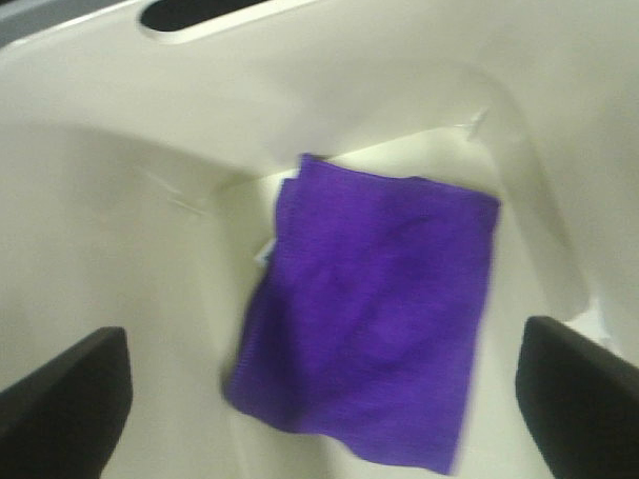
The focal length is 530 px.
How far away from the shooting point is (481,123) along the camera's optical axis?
0.353 m

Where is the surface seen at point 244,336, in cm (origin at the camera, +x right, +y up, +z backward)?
(-5.1, -6.6, -36.1)

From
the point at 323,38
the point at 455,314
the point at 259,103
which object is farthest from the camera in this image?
the point at 455,314

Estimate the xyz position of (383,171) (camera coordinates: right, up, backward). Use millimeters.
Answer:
(44, 47, -362)

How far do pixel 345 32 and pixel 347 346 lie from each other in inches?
7.73

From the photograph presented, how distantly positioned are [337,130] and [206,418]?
0.203 m

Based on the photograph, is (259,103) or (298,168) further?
(298,168)

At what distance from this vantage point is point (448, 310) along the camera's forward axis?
34.1 cm

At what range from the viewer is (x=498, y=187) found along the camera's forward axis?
0.351m

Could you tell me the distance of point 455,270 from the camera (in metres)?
0.343

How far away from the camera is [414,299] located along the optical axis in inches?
13.54

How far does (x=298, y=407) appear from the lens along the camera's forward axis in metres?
0.345

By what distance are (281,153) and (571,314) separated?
0.696ft

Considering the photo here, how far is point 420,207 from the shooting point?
348 mm

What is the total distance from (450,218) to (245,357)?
0.164 m

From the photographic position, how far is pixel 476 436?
0.339 metres

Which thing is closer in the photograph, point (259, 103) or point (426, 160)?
point (259, 103)

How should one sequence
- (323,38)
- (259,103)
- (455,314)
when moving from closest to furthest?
(323,38) < (259,103) < (455,314)

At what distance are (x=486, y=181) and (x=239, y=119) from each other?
0.558 ft

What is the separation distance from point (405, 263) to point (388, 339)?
5.0cm

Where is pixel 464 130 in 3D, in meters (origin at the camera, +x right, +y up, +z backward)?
(0.099, 0.075, -0.359)

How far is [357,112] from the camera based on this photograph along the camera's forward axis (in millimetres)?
317

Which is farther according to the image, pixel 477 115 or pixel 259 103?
pixel 477 115
